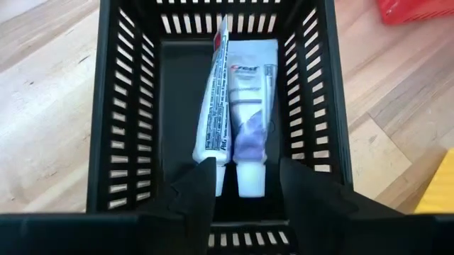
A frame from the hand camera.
Q: Which is the closer one to the gripper tips, the white toothpaste tube at (x=252, y=54) or the black basket at (x=157, y=34)? Answer in a sentence.
A: Between the white toothpaste tube at (x=252, y=54) and the black basket at (x=157, y=34), the closer to the fingers is the white toothpaste tube.
